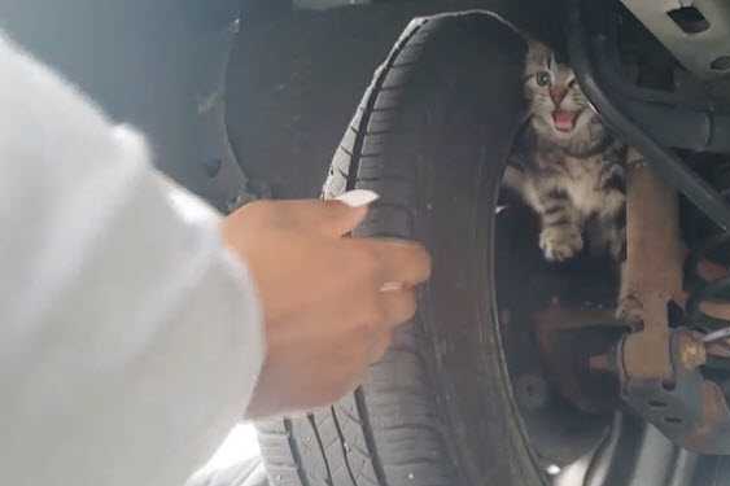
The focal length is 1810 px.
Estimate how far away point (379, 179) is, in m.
1.297
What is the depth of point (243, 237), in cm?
94.3
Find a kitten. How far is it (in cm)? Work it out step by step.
Pixel: (565, 163)
Endpoints: (537, 42), (581, 249)
Size in pixels = sqrt((581 - 537)^2 + (249 - 42)^2) = 212 px
Actual size: about 17.0 cm
Distance = focal length * actual size / size in pixels = 1810 * 17.0 / 212 = 145.1 cm
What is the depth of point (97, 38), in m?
1.354
